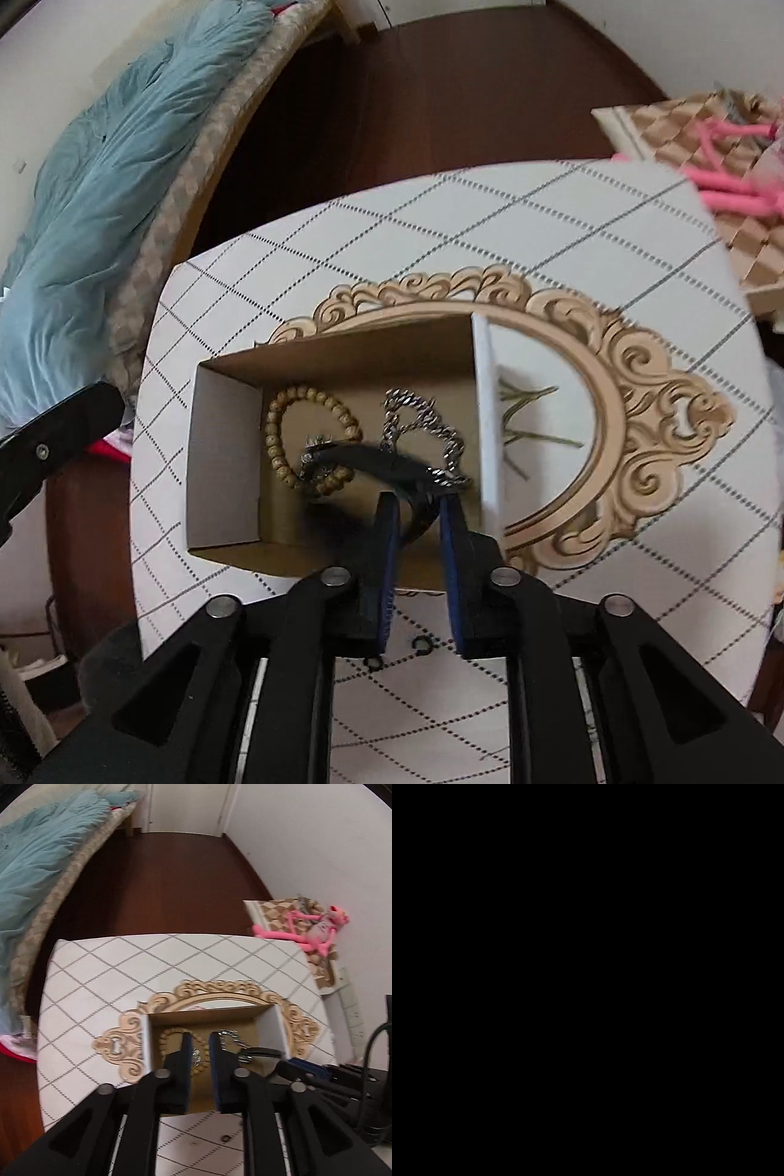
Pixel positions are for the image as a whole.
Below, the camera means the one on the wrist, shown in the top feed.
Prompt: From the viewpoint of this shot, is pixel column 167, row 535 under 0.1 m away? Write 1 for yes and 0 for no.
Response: 0

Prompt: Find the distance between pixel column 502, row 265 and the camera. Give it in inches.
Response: Close to 9.2 in.

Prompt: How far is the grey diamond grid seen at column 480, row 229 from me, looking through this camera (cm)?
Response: 24.7 cm from the camera.

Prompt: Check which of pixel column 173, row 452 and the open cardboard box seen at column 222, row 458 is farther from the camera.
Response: pixel column 173, row 452

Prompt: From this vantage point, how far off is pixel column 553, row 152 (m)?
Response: It's 0.755 m away.

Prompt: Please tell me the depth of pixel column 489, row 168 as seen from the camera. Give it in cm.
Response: That's 25.9 cm.

